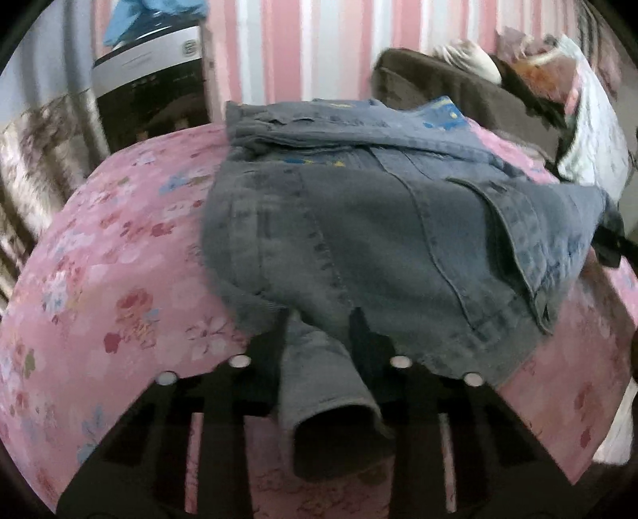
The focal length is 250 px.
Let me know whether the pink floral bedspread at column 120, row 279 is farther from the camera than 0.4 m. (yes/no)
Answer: No
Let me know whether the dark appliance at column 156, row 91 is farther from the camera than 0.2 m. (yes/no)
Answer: Yes
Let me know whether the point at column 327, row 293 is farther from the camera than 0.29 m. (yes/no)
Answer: No
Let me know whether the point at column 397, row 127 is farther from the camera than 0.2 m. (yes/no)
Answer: Yes
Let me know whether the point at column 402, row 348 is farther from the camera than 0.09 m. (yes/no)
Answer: Yes
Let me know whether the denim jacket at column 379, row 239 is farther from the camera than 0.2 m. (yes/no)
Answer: No
